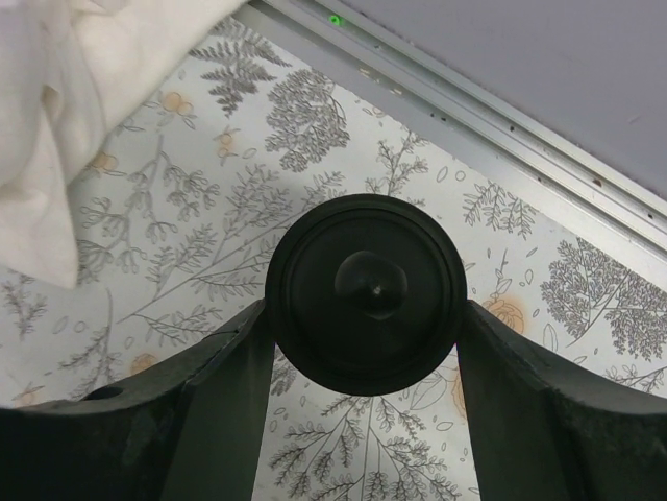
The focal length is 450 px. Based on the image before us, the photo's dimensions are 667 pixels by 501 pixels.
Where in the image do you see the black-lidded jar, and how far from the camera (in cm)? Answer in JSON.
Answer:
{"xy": [365, 282], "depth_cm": 11.9}

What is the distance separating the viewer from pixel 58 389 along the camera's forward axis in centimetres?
26.8

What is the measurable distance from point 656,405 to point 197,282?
250mm

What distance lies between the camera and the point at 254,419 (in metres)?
0.119

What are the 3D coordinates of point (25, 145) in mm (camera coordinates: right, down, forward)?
(-150, -51, 232)

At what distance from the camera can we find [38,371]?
271 mm

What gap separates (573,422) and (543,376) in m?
0.020

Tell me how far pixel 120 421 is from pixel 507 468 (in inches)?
2.96

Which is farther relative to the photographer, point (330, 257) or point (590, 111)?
point (590, 111)

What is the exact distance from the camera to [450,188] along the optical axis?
10.88 inches

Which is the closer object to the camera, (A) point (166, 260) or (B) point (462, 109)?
(A) point (166, 260)

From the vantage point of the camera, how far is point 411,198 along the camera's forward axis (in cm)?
27.6

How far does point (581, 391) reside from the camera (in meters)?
0.070

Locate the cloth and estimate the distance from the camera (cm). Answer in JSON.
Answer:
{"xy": [17, 115], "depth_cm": 21.9}

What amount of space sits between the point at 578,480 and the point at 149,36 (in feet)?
1.039

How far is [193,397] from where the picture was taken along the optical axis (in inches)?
3.16

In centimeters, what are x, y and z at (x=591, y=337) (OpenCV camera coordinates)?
(15.5, 5.2, 25.6)

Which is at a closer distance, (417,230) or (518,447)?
(518,447)

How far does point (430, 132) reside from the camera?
0.296m
